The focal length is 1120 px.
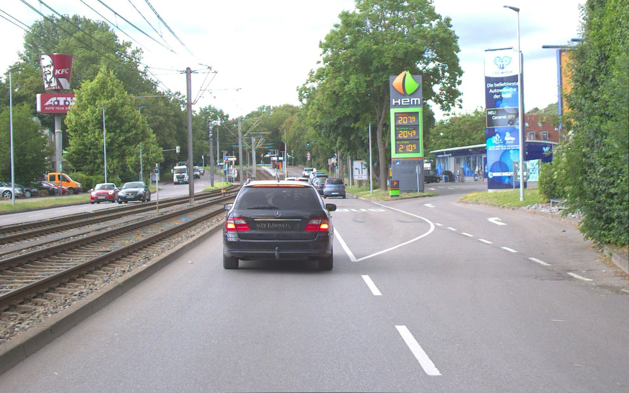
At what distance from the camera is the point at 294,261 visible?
17142 millimetres

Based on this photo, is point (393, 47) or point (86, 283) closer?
point (86, 283)

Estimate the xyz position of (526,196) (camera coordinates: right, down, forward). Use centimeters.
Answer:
(933, 16, 4898)

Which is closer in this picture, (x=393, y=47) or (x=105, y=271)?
(x=105, y=271)

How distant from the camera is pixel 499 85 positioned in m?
59.6

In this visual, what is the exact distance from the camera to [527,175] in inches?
2208

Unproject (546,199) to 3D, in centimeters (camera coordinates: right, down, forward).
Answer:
(921, 28, 4422)

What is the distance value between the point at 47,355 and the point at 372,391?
3.02m

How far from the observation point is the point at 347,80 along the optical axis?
73.7 meters

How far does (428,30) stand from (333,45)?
634 cm

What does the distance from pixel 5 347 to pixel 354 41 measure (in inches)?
2571

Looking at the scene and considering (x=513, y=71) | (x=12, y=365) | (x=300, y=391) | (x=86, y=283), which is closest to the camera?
(x=300, y=391)

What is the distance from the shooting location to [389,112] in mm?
76680

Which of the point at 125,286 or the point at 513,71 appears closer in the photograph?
the point at 125,286

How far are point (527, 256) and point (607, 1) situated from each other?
5.04 meters

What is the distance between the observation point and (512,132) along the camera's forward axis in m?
59.2

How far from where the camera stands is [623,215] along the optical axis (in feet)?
68.9

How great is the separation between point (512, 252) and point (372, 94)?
54432 mm

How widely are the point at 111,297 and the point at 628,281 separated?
7.89 metres

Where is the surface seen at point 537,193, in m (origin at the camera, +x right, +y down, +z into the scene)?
(9.85, 0.03, 49.21)

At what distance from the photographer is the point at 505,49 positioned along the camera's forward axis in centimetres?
5917

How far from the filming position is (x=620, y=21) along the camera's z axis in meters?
18.8

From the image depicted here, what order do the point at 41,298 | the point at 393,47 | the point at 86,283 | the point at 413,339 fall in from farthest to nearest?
the point at 393,47 → the point at 86,283 → the point at 41,298 → the point at 413,339
